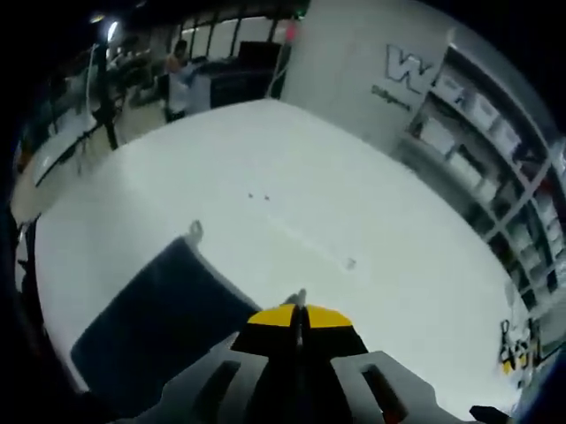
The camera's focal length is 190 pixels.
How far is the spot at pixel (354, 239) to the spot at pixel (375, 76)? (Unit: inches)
about 92.0 inches

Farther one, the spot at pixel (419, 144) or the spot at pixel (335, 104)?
the spot at pixel (335, 104)

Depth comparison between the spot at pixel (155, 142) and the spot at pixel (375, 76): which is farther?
the spot at pixel (375, 76)

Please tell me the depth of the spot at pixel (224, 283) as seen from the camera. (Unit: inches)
about 9.3 inches

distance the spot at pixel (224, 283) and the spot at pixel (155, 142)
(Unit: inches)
about 18.5 inches

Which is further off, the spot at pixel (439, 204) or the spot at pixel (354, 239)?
the spot at pixel (439, 204)

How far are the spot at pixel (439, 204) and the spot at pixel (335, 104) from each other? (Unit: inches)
about 82.5 inches

